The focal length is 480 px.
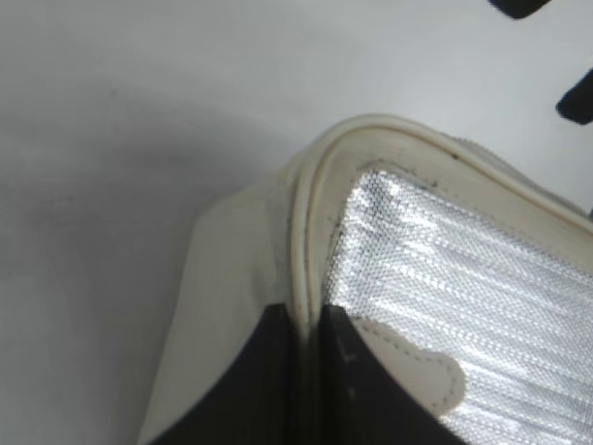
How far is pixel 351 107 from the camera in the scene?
295 millimetres

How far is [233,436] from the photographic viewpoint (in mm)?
67

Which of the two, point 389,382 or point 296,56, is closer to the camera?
point 389,382

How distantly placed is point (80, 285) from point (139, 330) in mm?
37

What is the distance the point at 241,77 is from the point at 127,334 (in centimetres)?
15.6

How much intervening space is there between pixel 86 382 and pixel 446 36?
11.78 inches

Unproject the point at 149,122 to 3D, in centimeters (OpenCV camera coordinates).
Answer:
(-8.1, -5.5, 26.2)

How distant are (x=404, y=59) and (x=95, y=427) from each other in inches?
10.82

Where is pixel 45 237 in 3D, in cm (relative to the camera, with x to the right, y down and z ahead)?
(-12.6, 0.7, 24.0)

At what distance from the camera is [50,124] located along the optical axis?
0.814ft

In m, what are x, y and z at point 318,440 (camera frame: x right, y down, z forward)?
(0.005, 0.046, 0.104)

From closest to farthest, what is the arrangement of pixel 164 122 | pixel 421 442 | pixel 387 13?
pixel 421 442 → pixel 164 122 → pixel 387 13

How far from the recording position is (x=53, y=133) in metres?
0.248

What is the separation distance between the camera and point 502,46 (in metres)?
0.331

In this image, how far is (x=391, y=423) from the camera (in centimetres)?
7.1

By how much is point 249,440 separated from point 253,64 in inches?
9.83

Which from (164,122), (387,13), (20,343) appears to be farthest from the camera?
(387,13)

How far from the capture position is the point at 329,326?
0.104m

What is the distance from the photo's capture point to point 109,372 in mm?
240

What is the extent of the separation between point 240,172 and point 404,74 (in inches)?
5.01

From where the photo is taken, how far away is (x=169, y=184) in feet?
0.853

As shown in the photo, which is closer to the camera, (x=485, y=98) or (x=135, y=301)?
(x=135, y=301)

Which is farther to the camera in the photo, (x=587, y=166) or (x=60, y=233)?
(x=587, y=166)
